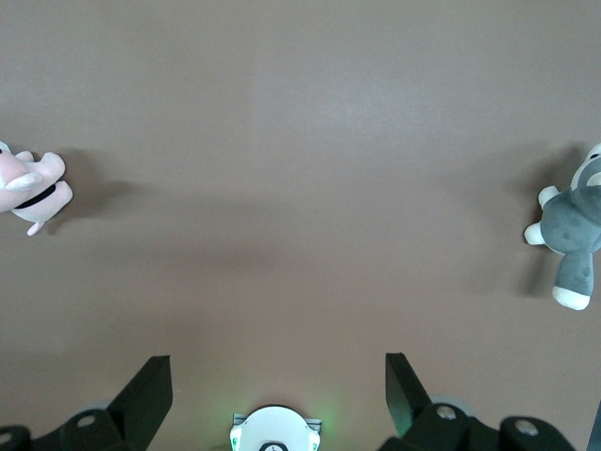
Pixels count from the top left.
Less than 0.3m between the lens and pixel (x=197, y=319)?
a: Yes
b: No
b
For pixel (x=458, y=177) and pixel (x=21, y=197), which is farther from the camera?
a: pixel (x=458, y=177)
b: pixel (x=21, y=197)
a
Looking at this photo, what's the depth of pixel (x=255, y=169)?
a: 0.643m
b: 0.313m
a
Camera-to-pixel (x=243, y=177) range?
a: 0.349m
b: 0.645m
b
